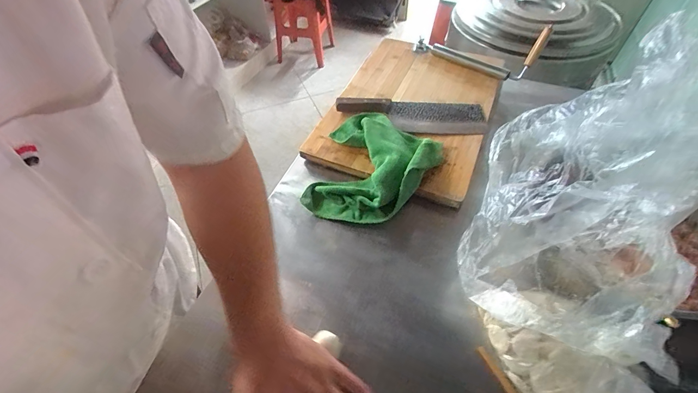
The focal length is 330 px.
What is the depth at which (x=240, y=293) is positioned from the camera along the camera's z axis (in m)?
0.348

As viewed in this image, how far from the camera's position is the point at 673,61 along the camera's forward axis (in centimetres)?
28.7

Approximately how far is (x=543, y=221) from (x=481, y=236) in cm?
12.5

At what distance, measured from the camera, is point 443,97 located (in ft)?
2.546

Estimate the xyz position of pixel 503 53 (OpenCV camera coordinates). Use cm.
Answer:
(45.1, -41.9, 96.8)

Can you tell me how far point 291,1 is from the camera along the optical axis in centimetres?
220.6

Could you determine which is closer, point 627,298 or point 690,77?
point 690,77

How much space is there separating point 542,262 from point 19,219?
488mm

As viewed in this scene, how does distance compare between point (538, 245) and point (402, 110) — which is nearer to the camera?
point (538, 245)

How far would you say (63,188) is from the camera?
0.198 metres

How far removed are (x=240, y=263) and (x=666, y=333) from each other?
447mm

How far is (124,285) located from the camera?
25.2 cm

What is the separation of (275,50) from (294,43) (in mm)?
162

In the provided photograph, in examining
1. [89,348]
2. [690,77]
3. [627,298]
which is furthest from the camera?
[627,298]

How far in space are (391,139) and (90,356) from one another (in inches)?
19.77

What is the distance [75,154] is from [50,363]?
13.8 cm

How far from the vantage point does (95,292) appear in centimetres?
23.6

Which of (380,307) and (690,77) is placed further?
(380,307)

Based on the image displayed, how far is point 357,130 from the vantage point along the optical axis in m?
0.643

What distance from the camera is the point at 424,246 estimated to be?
1.738ft

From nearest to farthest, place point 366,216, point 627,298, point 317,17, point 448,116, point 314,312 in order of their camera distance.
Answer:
point 627,298, point 314,312, point 366,216, point 448,116, point 317,17

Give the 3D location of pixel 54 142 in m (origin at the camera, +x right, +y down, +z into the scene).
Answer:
(-0.159, -0.029, 0.179)

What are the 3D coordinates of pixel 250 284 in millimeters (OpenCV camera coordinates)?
(-104, 93, 349)
